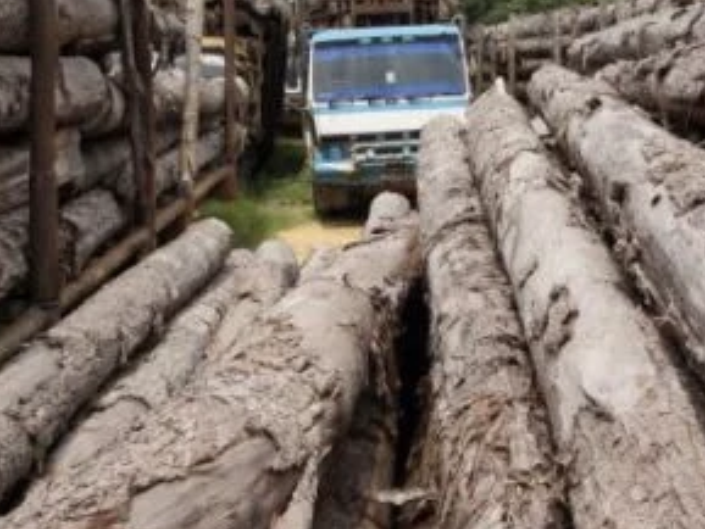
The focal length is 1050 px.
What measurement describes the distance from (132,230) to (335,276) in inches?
157

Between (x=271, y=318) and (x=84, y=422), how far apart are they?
1.29 meters

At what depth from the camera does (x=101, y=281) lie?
7.47m

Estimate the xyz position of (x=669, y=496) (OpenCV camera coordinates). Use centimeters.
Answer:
(78, 57, 253)

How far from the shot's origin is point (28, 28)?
656 centimetres

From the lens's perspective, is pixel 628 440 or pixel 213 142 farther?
pixel 213 142

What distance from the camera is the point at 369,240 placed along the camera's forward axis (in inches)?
261

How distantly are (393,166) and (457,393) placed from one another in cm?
938

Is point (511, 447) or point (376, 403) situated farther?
point (376, 403)

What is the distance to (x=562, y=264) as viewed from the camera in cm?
418

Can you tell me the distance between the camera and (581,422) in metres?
3.02

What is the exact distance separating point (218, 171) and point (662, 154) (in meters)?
9.59

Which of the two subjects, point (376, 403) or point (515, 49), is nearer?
point (376, 403)

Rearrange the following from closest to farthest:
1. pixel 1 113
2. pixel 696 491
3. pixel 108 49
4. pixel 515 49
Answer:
1. pixel 696 491
2. pixel 1 113
3. pixel 108 49
4. pixel 515 49

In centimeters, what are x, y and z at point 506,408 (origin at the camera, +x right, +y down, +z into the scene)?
(53, 50, 363)

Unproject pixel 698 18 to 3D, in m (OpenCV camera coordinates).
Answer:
(2.47, -1.76, 7.35)

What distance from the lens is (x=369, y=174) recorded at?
13.3 meters

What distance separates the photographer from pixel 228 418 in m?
3.23

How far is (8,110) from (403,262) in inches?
93.6

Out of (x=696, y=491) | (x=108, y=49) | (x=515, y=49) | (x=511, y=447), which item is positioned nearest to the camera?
(x=696, y=491)

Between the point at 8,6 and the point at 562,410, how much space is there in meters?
4.41

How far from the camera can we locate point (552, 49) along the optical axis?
18156 mm

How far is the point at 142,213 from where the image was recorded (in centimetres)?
870
